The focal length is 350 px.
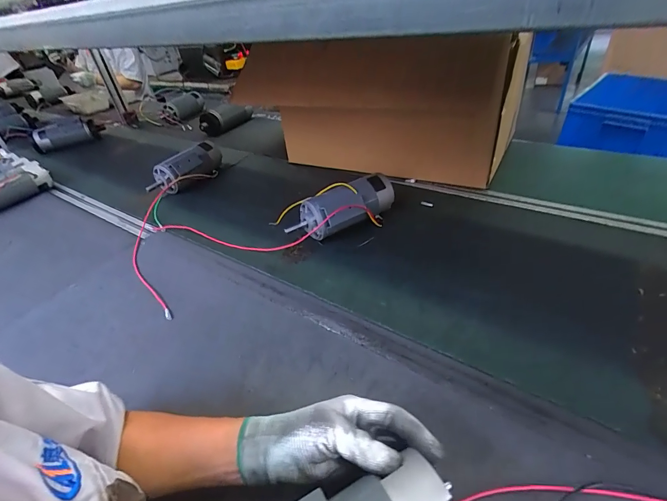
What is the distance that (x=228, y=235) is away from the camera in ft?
2.43

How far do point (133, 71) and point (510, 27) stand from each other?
2.75 meters

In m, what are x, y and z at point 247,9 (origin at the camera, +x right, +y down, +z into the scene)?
(-0.084, -0.236, 0.348)

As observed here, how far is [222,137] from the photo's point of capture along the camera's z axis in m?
1.29

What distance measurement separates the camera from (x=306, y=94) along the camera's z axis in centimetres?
67.0

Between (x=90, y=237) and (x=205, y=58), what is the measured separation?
1.20m

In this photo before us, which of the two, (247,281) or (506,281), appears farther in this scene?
(247,281)

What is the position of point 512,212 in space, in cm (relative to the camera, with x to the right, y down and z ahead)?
(36.3, -7.8, 72.1)

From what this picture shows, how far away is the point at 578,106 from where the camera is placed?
119.3 cm

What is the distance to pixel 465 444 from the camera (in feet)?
1.22

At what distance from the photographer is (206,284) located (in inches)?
24.61

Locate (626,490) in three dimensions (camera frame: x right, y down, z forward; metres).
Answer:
(0.268, 0.219, 0.325)

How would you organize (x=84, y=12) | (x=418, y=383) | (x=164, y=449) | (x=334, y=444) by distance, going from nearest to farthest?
(x=334, y=444)
(x=164, y=449)
(x=418, y=383)
(x=84, y=12)

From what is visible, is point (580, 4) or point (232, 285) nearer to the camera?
point (580, 4)

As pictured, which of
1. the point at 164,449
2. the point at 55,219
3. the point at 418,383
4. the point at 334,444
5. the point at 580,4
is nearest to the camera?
the point at 580,4

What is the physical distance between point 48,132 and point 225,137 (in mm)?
762

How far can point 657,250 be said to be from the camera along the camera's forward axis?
589 mm

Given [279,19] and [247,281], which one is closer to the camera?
[279,19]

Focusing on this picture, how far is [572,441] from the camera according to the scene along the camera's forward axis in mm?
365

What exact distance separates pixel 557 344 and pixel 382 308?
0.773 ft

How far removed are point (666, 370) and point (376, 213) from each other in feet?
1.64

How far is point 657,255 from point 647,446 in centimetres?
36.4

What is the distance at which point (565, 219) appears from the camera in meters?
0.68
